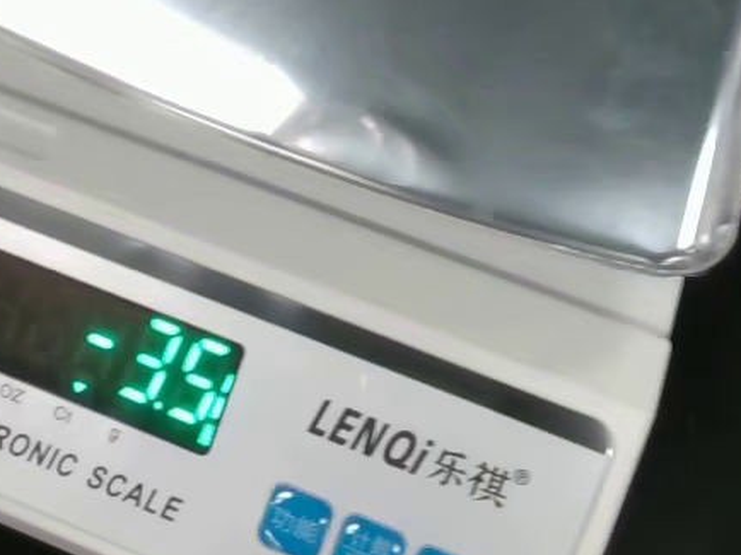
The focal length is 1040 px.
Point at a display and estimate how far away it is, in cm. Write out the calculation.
Pixel: (60, 335)
Edge pixels: (48, 389), (89, 286)
Size in pixels = sqrt((89 - 48)**2 + (389 - 286)**2) = 111 px
True size ~ 2.5 cm
Distance = focal length * true size / size in pixels = 1040 * 2.5 / 111 = 23.4 cm
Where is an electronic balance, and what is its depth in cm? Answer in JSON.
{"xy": [159, 275], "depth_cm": 22.7}
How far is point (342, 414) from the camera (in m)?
0.220
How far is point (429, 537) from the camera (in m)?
0.216
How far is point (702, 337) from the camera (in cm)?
28.3
